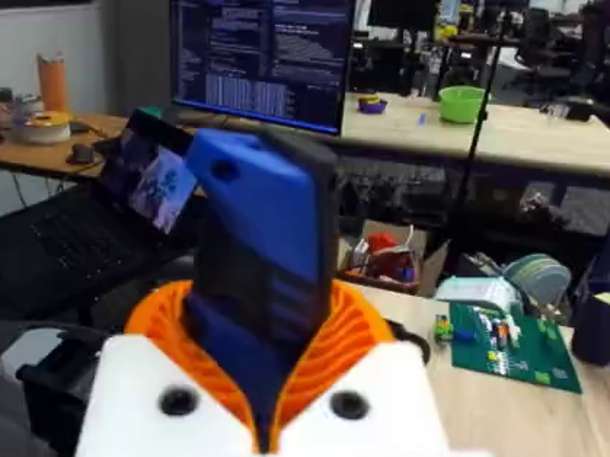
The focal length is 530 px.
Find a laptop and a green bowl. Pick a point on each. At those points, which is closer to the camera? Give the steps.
Laptop: at (92, 237), depth ≈ 100.3 cm
Green bowl: at (462, 96), depth ≈ 271.9 cm
Comparison: 100.3 < 271.9
Closer: laptop
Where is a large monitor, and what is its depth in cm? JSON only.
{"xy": [261, 50], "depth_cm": 159.1}
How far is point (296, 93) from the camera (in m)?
1.57
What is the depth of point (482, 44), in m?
3.59
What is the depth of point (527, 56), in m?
6.86
